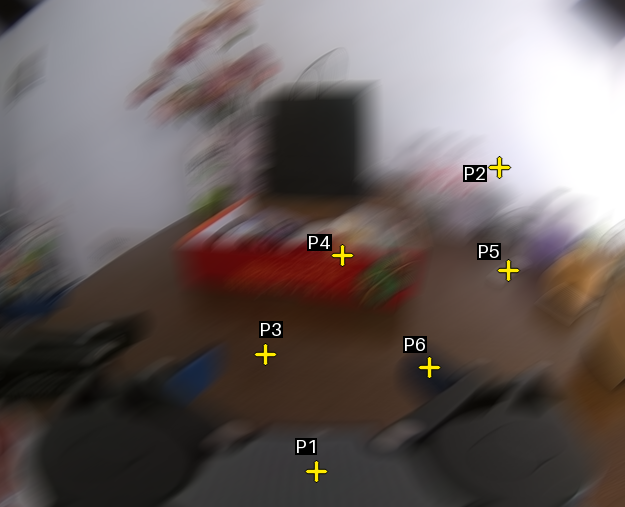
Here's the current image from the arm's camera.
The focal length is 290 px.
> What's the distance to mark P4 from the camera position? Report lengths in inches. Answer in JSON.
{"estimate_in": 13.9}
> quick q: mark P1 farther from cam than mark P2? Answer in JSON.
{"estimate": false}
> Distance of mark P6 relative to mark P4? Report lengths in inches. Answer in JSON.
{"estimate_in": 10.1}
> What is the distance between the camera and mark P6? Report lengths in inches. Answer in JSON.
{"estimate_in": 4.1}
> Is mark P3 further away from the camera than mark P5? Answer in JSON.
{"estimate": false}
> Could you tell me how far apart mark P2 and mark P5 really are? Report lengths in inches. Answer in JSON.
{"estimate_in": 15.1}
